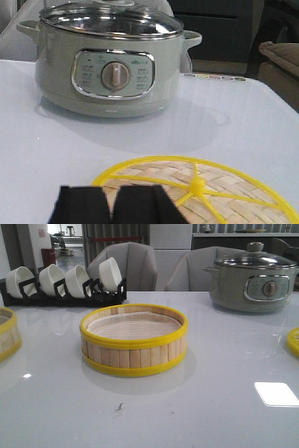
Looking through the camera, the woven lid near (215, 215) is about thirty-eight centimetres away.
Straight-line distance, the surface at (255, 208) to the woven lid near (215, 215): five centimetres.
The estimated depth of the surface at (255, 208) from the camera is forty-one centimetres.
The surface at (245, 123) appears at a camera distance of sixty-nine centimetres.
